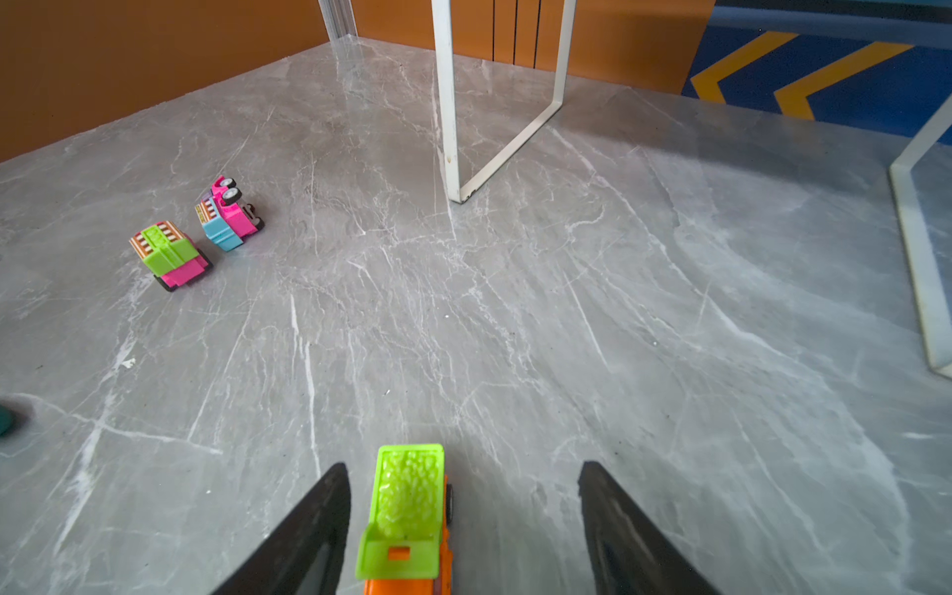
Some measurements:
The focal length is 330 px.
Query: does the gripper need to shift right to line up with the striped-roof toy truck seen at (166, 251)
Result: No
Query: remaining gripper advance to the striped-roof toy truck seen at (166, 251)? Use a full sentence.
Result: Looking down the gripper's axis, the fingertips are behind the striped-roof toy truck seen at (166, 251) by 13.2 cm.
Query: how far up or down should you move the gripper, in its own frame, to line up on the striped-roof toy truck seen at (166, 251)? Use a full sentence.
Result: The TCP, moving up or down in the tool frame to center on the striped-roof toy truck seen at (166, 251), needs to go 1.4 cm up.
